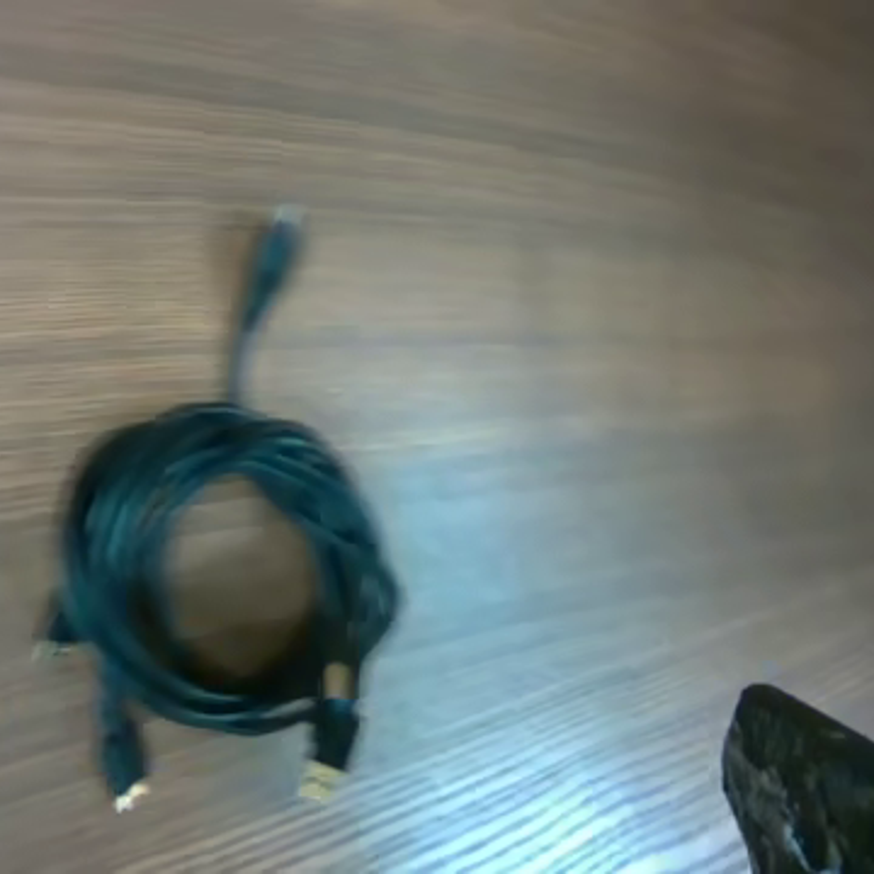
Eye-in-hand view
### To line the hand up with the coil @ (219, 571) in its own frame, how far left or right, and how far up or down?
5 centimeters left, 10 centimeters down

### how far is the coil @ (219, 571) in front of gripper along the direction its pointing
17 centimeters

